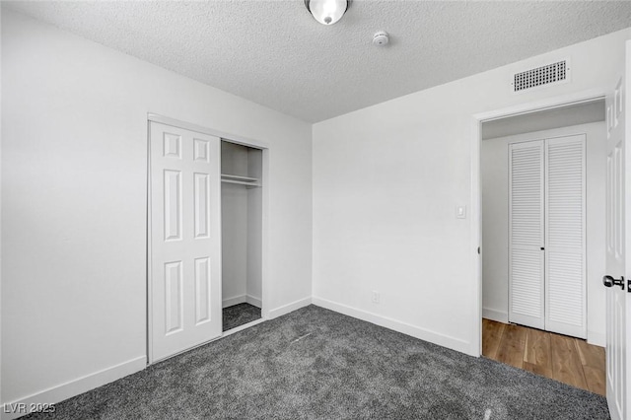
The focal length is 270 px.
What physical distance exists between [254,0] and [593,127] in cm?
349

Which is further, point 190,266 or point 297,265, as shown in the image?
point 297,265

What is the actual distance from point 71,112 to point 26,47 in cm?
42

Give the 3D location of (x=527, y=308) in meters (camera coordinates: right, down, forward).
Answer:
(2.46, 1.14, 3.18)

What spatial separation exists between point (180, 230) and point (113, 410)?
1.34m

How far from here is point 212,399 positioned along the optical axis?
1.88 metres

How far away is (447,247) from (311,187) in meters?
1.90

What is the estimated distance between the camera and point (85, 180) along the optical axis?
1.96 meters

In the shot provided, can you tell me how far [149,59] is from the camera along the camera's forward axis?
2.26 m

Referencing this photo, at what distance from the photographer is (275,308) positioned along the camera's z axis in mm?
3326

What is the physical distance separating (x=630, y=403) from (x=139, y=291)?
307 cm

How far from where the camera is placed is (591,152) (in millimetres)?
2855

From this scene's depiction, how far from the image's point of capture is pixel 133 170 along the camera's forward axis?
220cm

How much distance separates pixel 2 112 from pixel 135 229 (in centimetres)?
103

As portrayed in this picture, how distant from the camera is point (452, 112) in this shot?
2.61 m

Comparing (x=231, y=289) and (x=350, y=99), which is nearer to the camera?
(x=350, y=99)

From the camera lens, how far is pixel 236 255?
3.87 metres

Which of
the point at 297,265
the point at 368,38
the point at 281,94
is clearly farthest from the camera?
the point at 297,265

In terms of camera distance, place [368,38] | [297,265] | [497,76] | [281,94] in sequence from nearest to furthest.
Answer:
[368,38], [497,76], [281,94], [297,265]

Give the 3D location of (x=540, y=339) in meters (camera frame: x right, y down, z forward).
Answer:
(2.33, 1.34, 2.84)

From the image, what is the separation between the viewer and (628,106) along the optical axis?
4.46 feet

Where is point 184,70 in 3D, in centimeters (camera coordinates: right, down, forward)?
(-115, -123, 241)

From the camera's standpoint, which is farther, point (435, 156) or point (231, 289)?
point (231, 289)
